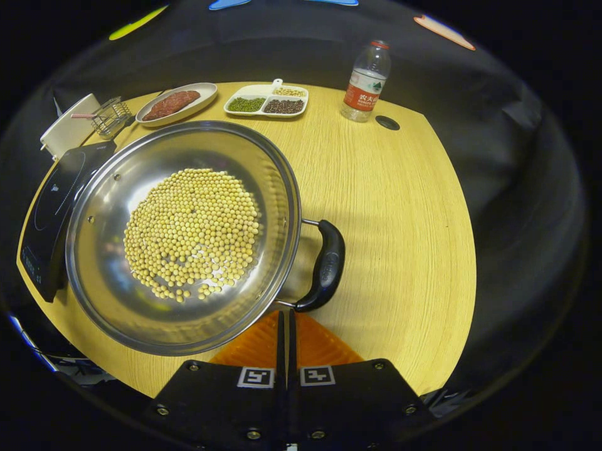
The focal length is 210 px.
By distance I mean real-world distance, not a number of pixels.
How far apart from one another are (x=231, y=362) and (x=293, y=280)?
0.130m

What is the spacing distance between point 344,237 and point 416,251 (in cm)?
10.1

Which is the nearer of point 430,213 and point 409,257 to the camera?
point 409,257

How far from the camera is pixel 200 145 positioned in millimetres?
214

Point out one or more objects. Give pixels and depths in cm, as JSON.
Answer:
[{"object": "pot", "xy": [181, 235], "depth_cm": 19.3}]

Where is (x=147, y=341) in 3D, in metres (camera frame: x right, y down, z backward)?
(-0.123, 0.108, -0.102)

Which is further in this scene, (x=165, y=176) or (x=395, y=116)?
(x=395, y=116)

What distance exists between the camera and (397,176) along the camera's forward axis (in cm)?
27.9

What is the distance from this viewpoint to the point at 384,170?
0.281 meters

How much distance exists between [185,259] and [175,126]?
0.192 metres

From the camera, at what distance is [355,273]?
0.680ft

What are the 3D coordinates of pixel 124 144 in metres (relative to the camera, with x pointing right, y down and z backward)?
(-0.383, -0.212, -0.280)

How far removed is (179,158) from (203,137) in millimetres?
48

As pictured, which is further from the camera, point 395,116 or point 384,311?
point 395,116

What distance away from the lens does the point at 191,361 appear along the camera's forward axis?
0.059 m

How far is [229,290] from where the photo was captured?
173 millimetres

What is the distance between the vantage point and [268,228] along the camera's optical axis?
0.643ft

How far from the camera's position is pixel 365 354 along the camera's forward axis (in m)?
0.165
